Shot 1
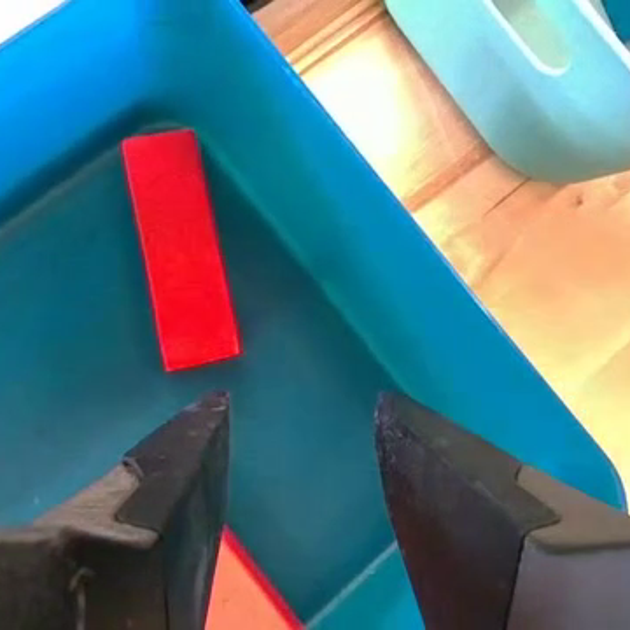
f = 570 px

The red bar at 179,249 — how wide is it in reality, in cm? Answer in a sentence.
In reality, the red bar at 179,249 is 2.4 centimeters wide.

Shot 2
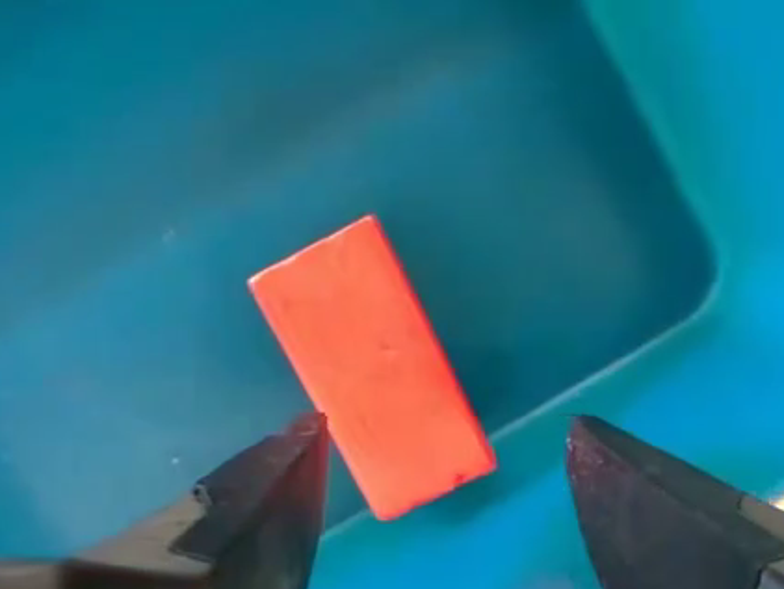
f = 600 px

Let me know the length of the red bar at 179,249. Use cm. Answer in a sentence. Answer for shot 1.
Along its longest axis, the red bar at 179,249 measures 7.5 centimeters.

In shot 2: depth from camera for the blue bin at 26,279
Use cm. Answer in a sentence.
The blue bin at 26,279 appears at a camera distance of 15.4 centimeters.

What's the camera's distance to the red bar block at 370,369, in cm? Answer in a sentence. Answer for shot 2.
The red bar block at 370,369 sits 12.6 centimeters from the camera.

